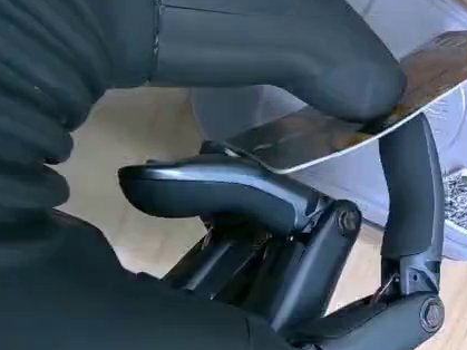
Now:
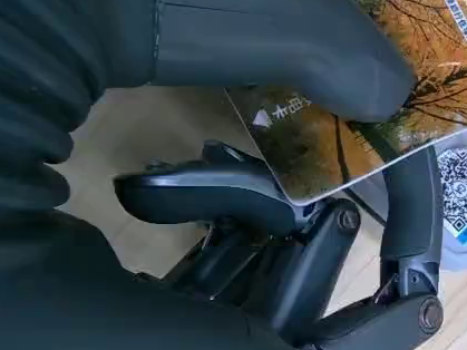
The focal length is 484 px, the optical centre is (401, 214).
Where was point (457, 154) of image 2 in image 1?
[455, 176]
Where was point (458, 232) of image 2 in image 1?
out of view
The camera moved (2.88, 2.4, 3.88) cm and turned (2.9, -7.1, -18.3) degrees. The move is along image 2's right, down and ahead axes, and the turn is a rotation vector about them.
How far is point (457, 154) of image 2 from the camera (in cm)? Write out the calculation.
In image 1: (455, 176)
Lens distortion: small
Corrected for the turn = (455, 176) rotated by (-2.9, 7.1, 18.3) degrees = (521, 229)
Parallax in y = 229 - 154 = 75 px
Pixels from centre = 229 - 214 = 15 px
Depth = (focal length · move down - pixels from centre · move ahead) / parallax = (484 · 2.4 - 15 · 3.88) / 75 = (1161.6 - 58.2) / 75 = 1103.4 / 75 = 14.7 cm
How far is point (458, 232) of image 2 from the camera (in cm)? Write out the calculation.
In image 1: out of view, so can't triangulate
Depth ≈ 15.5 cm
